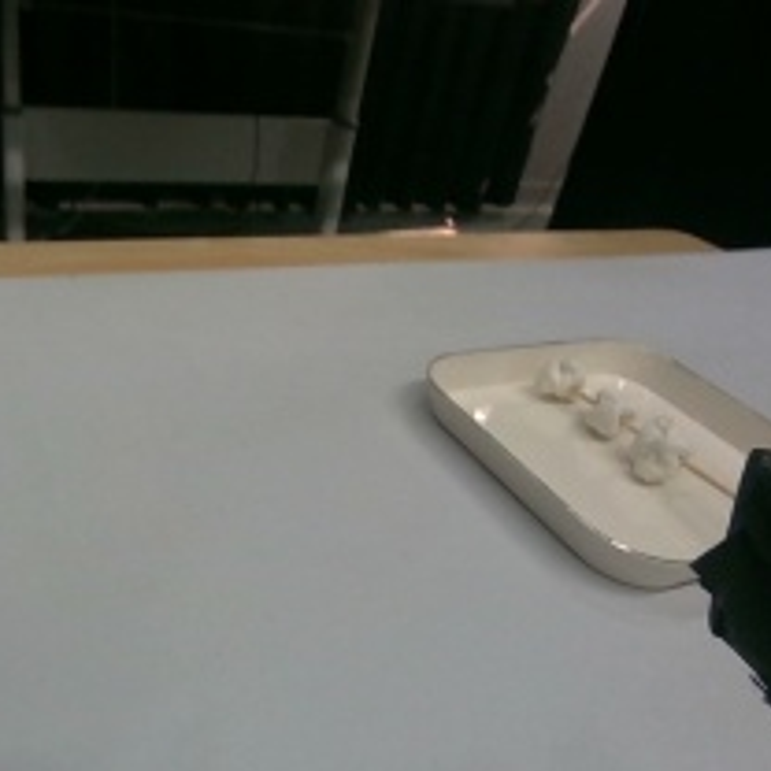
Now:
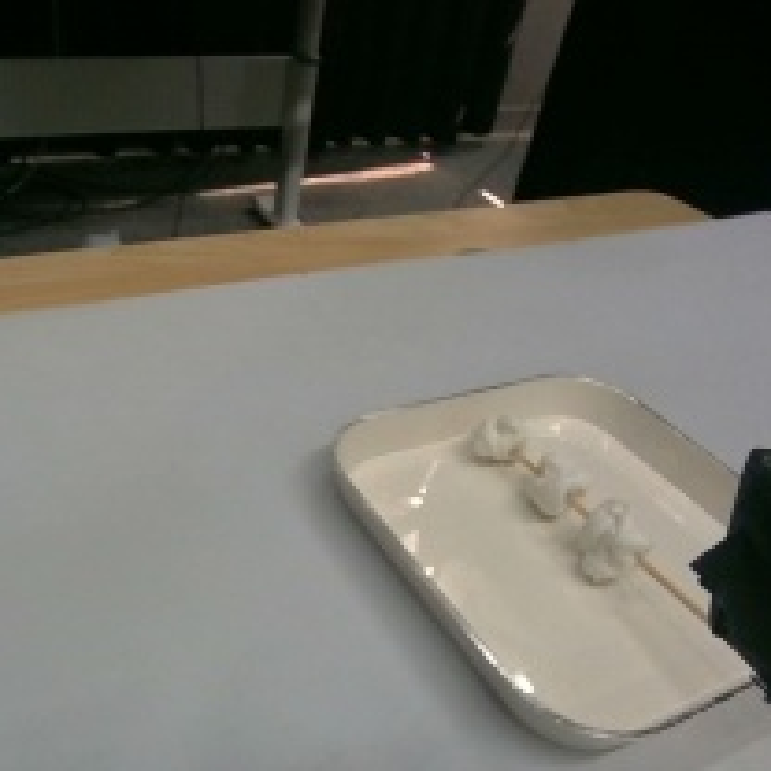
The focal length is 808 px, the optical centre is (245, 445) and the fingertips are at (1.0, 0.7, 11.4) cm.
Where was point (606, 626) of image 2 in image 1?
[656, 515]
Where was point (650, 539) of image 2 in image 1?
[692, 446]
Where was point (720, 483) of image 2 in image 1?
[747, 427]
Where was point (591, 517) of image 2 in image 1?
[641, 432]
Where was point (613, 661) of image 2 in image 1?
[664, 536]
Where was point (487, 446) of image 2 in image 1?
[551, 384]
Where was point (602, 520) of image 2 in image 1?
[651, 432]
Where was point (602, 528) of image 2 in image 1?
[651, 437]
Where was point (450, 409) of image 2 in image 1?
[519, 357]
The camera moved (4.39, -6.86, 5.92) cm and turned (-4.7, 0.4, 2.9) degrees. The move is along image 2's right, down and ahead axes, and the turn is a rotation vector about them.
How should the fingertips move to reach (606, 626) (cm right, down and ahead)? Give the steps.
In image 1: (656, 515)
Lens distortion: small
Without the rotation = (656, 515) rotated by (4.7, -0.4, -2.9) degrees = (649, 428)
Parallax in y = 428 - 626 = -198 px
Pixels from centre = 428 - 445 = -17 px
Depth = (focal length × move down - pixels from centre × move ahead) / parallax = (808 × (-6.86) - (-17) × 5.92) / (-198) = (-5542.88 - (-100.64)) / (-198) = -5442.24 / (-198) = 27.5 cm
Right of the camera = (x - centre x) × depth / focal length = (606 - 245) × 27.5 / 808 = 12.3 cm
Down from the camera = (y - centre y) × depth / focal length = (626 - 445) × 27.5 / 808 = 6.2 cm
From the fingertips = (right, down, depth) - fingertips = (12.3, 6.2, 27.5) - (1.0, 0.7, 11.4) = (11.3, 5.5, 16.1) cm
Would closing now pinch that exact spot? no
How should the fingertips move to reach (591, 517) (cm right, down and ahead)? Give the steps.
In image 1: (641, 432)
Lens distortion: small
Without the rotation = (641, 432) rotated by (4.7, -0.4, -2.9) degrees = (633, 346)
Parallax in y = 346 - 517 = -171 px
Pixels from centre = 346 - 445 = -99 px
Depth = (focal length × move down - pixels from centre × move ahead) / parallax = (808 × (-6.86) - (-99) × 5.92) / (-171) = (-5542.88 - (-586.08)) / (-171) = -4956.8 / (-171) = 29.0 cm
Right of the camera = (x - centre x) × depth / focal length = (591 - 245) × 29.0 / 808 = 12.4 cm
Down from the camera = (y - centre y) × depth / focal length = (517 - 445) × 29.0 / 808 = 2.6 cm
From the fingertips = (right, down, depth) - fingertips = (12.4, 2.6, 29.0) - (1.0, 0.7, 11.4) = (11.4, 1.9, 17.6) cm
Would closing now pinch that exact spot? no
